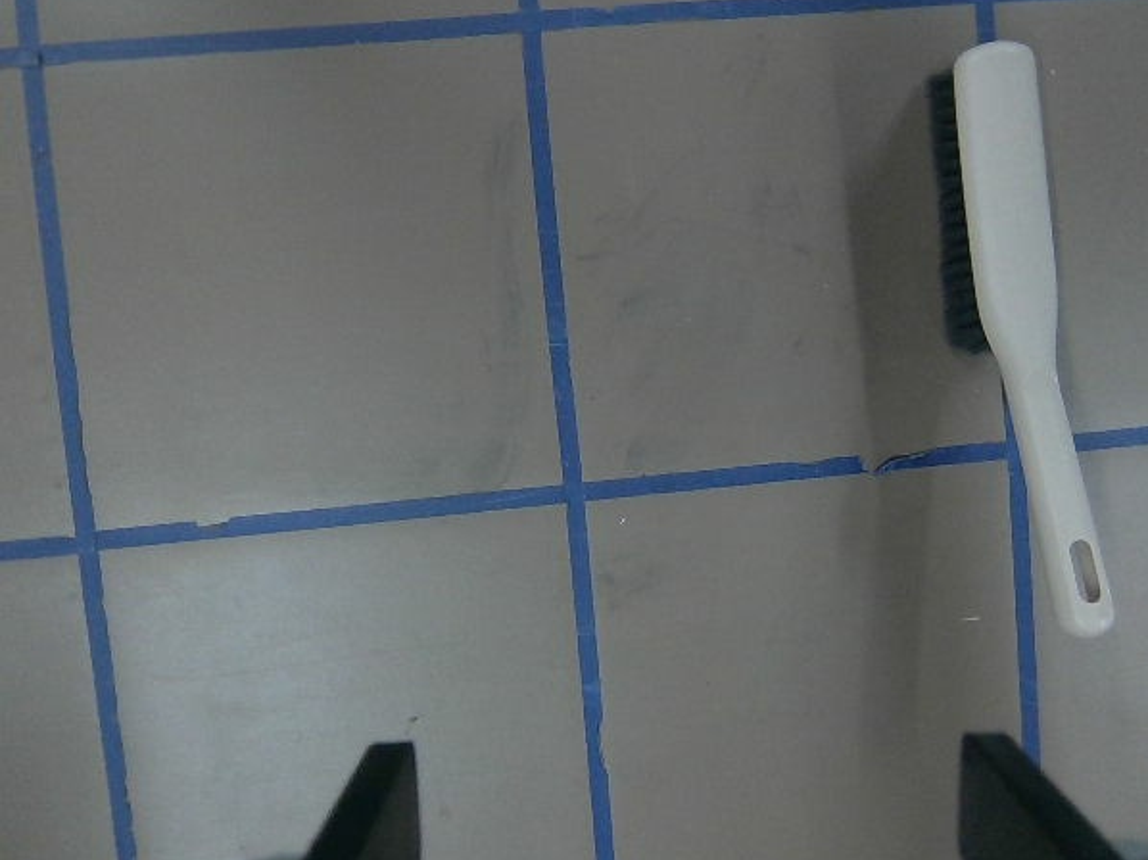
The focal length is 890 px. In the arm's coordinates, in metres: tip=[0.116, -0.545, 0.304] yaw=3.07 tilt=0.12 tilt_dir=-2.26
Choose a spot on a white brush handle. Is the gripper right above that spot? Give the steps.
White brush handle: at (995, 71)
Going straight down, the gripper lands at: (605, 548)
Error right in the picture: about 0.186 m
Error up in the picture: about 0.229 m
Picture right, in the arm's axes = (cos(yaw), sin(yaw)) = (cos(3.07), sin(3.07)) = (-0.997, 0.072)
Picture up, in the arm's axes = (-sin(yaw), cos(yaw)) = (-0.072, -0.997)
Move = error right * picture right + error up * picture up = 0.186 * (-0.997, 0.072) + 0.229 * (-0.072, -0.997) = (-0.202, -0.215) m
Goal = tip + move = (0.116, -0.545) + (-0.202, -0.215) = (-0.086, -0.760) m
Distance to move = sqrt((-0.202)^2 + (-0.215)^2) = 0.295 m
Lined up (within 0.02 m)? 0.295 >= 0.02, so no
